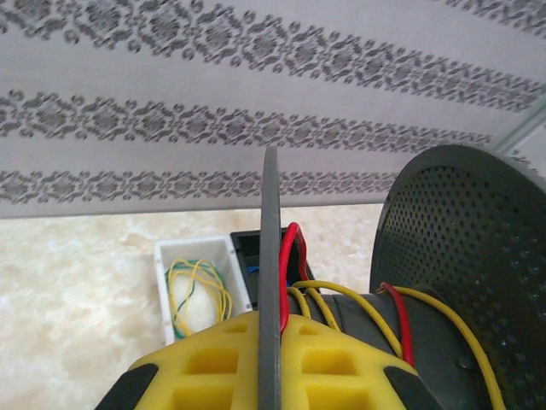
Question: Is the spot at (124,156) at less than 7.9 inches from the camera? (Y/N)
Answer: N.

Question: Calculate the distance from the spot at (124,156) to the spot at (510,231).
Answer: Roughly 19.4 inches.

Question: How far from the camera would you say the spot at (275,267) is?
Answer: Roughly 2.6 inches.

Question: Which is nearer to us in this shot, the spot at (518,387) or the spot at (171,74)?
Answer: The spot at (518,387).

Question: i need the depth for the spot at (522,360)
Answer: Roughly 3.4 inches.

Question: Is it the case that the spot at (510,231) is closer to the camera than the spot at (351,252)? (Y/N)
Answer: Y.

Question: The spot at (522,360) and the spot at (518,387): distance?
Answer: Roughly 0.3 inches.

